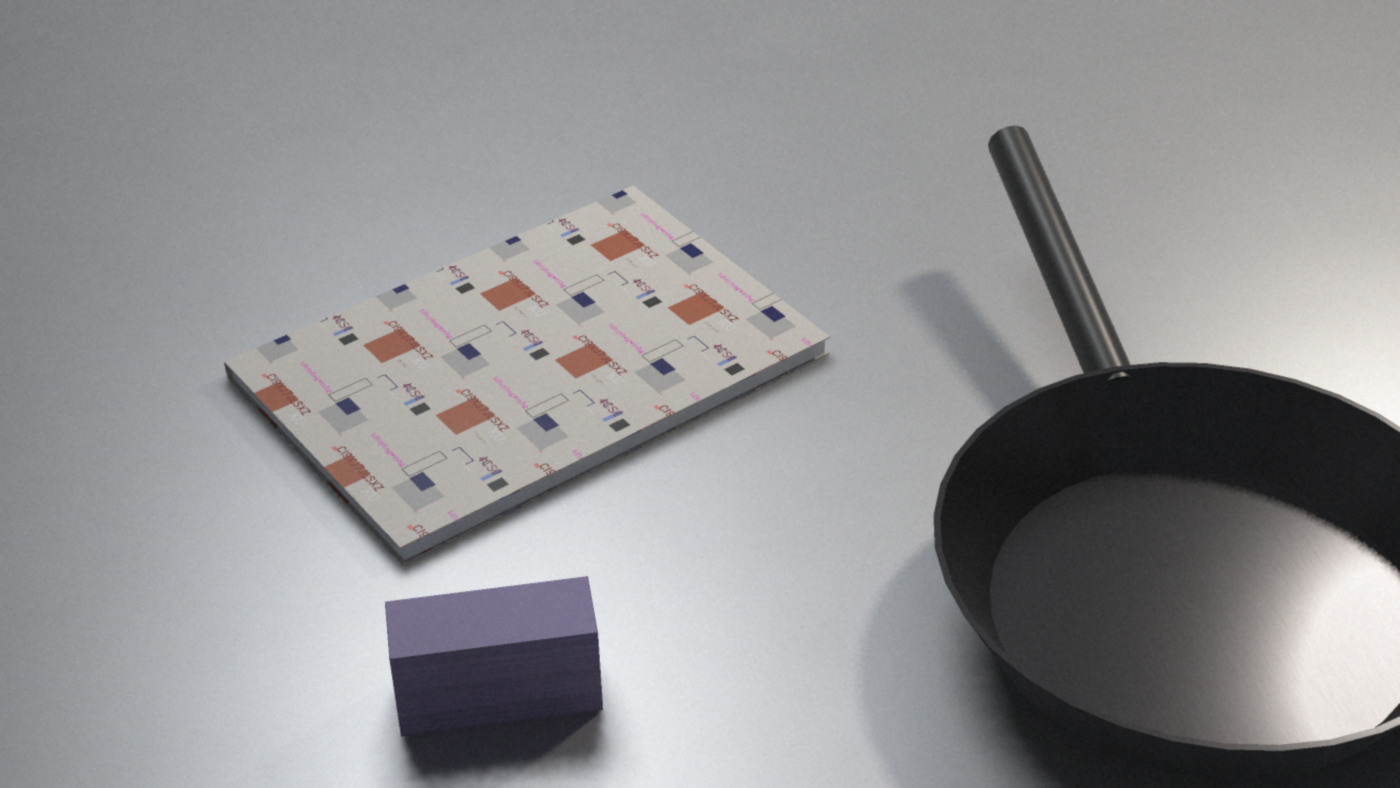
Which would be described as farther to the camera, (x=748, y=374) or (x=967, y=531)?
(x=748, y=374)

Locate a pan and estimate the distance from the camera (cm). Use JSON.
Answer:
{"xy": [1177, 543], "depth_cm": 102.2}

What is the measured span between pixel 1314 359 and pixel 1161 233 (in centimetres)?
12.4

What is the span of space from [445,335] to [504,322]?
0.101 feet

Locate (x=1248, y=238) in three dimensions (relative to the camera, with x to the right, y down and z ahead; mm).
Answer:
(294, -83, 1209)

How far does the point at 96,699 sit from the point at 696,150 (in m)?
0.489

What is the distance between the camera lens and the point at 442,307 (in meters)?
1.155

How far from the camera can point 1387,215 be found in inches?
48.14

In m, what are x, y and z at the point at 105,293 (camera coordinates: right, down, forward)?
(-0.313, -0.053, 1.188)

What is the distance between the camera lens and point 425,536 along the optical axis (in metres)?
1.025

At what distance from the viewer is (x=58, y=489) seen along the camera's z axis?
3.508 ft

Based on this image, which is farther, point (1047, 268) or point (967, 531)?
point (1047, 268)

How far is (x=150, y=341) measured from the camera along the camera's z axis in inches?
45.51

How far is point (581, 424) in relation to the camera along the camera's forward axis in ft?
3.550

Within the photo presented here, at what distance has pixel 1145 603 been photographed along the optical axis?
0.993 m

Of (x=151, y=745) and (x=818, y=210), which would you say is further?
(x=818, y=210)

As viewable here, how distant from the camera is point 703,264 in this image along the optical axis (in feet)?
3.871

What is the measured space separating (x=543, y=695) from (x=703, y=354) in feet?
0.787
